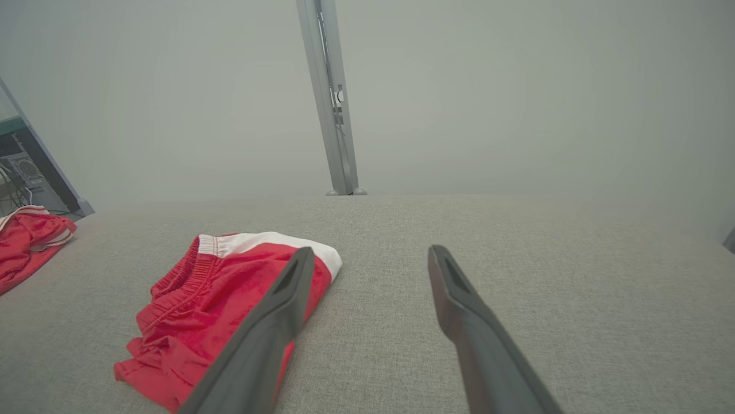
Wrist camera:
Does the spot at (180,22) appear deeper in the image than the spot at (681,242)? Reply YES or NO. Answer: YES
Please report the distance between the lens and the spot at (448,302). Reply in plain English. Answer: 0.081m or so.
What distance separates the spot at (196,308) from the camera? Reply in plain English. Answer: Maybe 0.241m.
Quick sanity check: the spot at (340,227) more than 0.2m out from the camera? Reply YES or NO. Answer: YES
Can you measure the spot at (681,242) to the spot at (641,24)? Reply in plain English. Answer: It comes to 0.438m.
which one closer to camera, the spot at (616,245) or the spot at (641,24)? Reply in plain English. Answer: The spot at (616,245), it seems.
